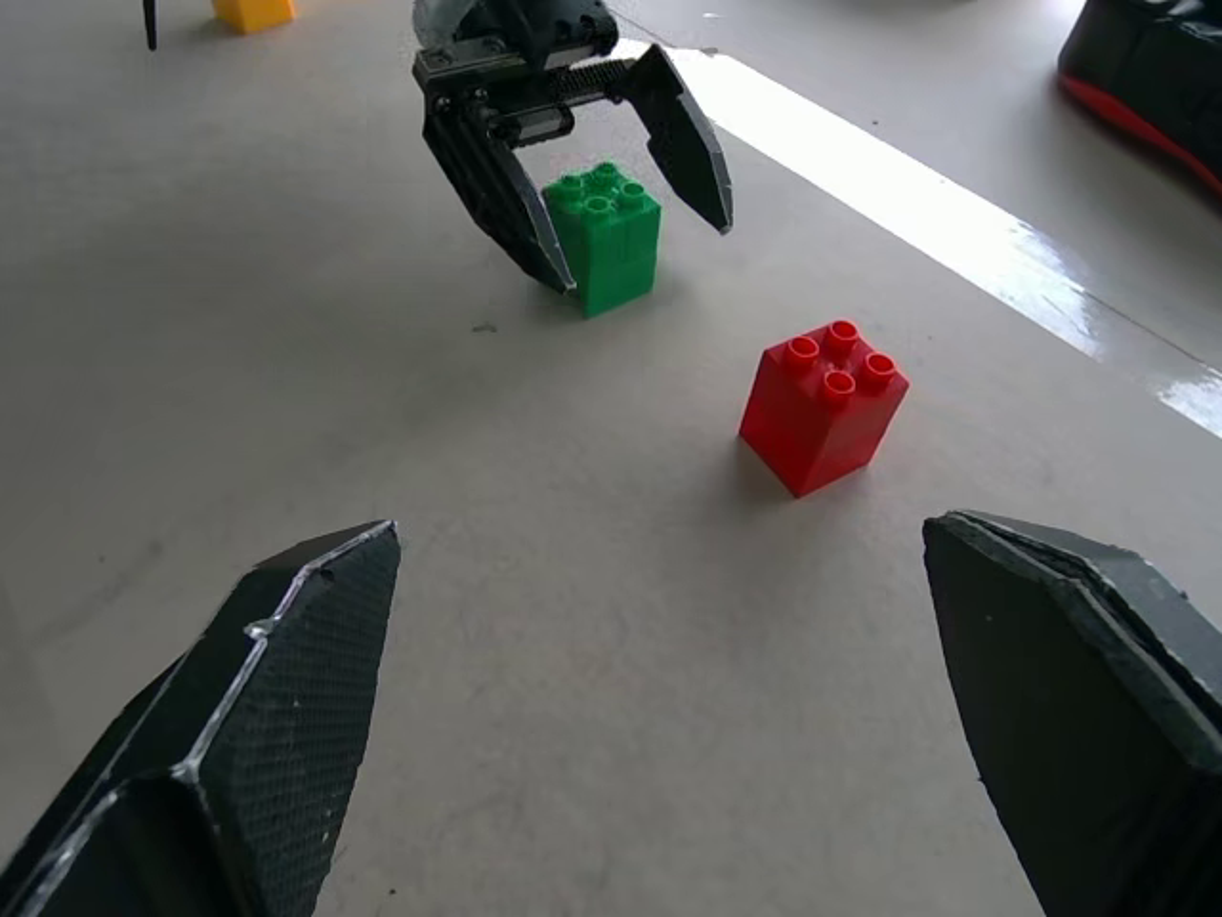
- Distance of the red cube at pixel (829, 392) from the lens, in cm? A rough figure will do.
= 20
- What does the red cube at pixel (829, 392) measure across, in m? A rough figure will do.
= 0.05
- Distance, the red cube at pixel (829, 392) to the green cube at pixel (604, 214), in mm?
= 98
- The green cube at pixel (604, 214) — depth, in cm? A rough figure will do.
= 25
